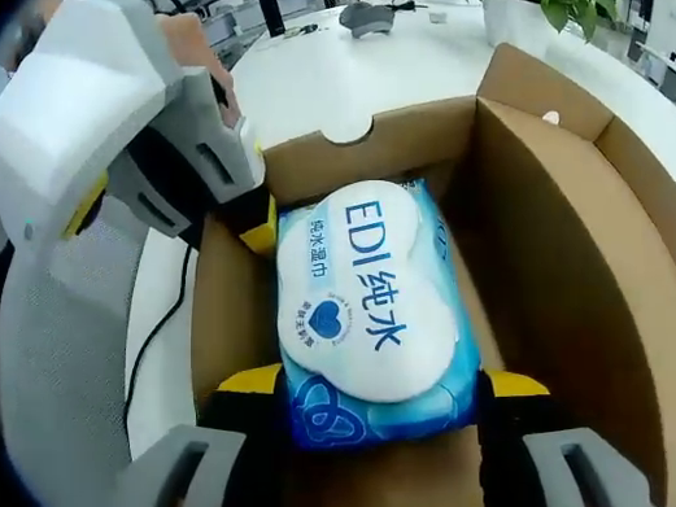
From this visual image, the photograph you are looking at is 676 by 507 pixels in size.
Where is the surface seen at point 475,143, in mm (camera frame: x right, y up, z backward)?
(77, 64, -134)

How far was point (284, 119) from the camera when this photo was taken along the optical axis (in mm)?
326

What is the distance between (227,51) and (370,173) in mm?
3229

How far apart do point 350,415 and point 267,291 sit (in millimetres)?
90

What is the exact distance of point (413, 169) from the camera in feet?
0.496

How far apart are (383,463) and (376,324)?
9.1 cm

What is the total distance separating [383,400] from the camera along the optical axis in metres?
0.089

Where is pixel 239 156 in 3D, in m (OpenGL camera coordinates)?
(-0.043, 0.040, -0.106)

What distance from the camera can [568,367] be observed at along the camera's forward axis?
83mm

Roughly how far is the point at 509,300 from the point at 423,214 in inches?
2.90

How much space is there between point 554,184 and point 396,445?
15.1 centimetres

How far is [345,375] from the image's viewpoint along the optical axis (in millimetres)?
96

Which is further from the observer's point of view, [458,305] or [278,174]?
[278,174]

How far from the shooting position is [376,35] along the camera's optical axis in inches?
19.14

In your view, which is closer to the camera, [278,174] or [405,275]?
[405,275]

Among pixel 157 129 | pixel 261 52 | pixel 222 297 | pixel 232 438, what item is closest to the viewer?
pixel 232 438

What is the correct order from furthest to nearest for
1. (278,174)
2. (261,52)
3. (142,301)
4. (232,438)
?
(261,52)
(142,301)
(278,174)
(232,438)

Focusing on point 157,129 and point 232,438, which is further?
point 157,129

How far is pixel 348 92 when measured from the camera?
1.085ft

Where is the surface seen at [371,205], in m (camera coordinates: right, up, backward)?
(0.017, 0.024, -0.134)

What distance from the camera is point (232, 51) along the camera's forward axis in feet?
7.213

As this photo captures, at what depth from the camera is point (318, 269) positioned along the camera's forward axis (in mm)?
123

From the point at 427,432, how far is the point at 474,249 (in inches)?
4.79
